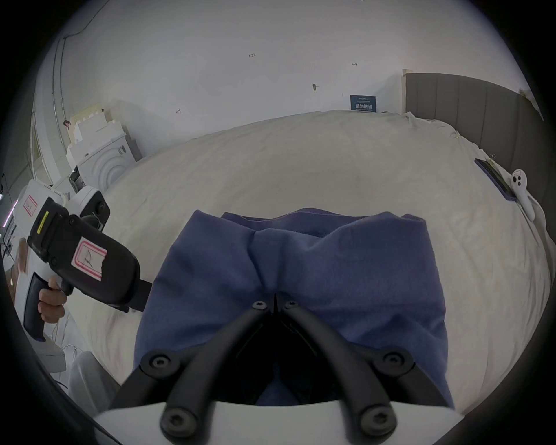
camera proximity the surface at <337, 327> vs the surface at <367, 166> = the surface at <337, 327>
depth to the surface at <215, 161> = 14.8 in
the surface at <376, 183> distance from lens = 8.1 in
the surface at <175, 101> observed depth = 33.3 in
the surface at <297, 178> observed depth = 9.7 in
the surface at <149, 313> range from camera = 3.6 in
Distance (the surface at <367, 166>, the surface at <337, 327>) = 9.9 in
